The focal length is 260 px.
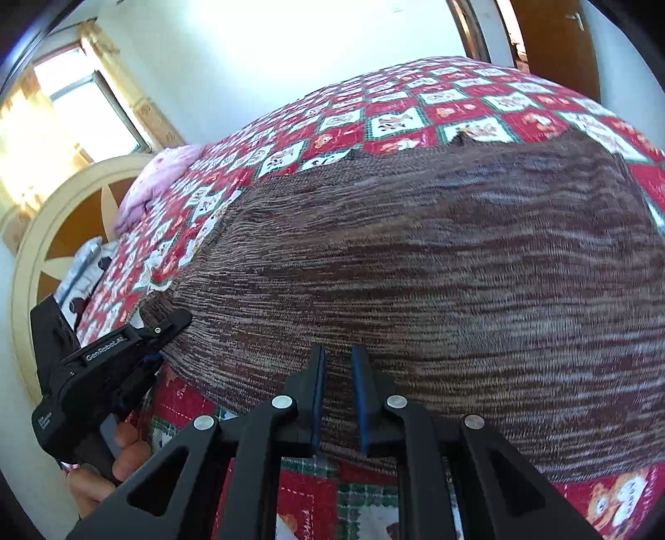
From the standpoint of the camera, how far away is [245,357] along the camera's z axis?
15.3 cm

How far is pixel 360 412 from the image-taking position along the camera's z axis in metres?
0.07

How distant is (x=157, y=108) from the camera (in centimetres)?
127.4

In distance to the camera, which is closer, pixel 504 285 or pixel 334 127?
pixel 504 285

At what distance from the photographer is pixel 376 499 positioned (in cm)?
8.3

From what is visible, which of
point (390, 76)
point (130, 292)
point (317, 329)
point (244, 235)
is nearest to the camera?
point (317, 329)

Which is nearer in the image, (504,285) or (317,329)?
(504,285)

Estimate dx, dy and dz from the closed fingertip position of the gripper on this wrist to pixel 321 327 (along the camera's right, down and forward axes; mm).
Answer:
(-9, -13, 15)

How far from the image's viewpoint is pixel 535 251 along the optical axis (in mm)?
106

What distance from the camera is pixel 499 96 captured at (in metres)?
0.26

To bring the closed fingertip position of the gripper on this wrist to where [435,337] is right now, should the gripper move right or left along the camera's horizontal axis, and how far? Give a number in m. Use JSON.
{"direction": "right", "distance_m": 0.047}

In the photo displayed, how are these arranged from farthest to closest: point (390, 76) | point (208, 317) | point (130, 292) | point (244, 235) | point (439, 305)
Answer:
point (390, 76) > point (130, 292) > point (244, 235) > point (208, 317) > point (439, 305)

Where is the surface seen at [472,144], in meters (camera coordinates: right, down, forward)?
(0.124, -0.128, 0.181)

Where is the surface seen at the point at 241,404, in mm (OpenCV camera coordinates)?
(-55, 70, 133)

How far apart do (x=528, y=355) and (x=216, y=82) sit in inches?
100.53

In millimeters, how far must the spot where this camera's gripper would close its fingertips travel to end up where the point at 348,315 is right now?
24

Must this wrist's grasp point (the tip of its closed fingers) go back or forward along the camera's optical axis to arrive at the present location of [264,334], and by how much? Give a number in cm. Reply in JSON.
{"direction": "forward", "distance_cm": 3.0}

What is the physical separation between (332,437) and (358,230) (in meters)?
0.13

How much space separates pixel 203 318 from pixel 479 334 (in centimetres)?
20.0

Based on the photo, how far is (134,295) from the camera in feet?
1.16

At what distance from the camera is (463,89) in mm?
321

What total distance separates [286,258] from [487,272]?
0.14 meters

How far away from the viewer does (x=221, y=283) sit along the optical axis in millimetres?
206

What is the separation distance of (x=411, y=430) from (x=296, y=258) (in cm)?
14.6

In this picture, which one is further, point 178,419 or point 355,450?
point 178,419

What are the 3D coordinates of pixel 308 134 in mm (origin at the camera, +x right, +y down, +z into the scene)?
(-48, -273, 401)

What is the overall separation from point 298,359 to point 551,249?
0.16 m
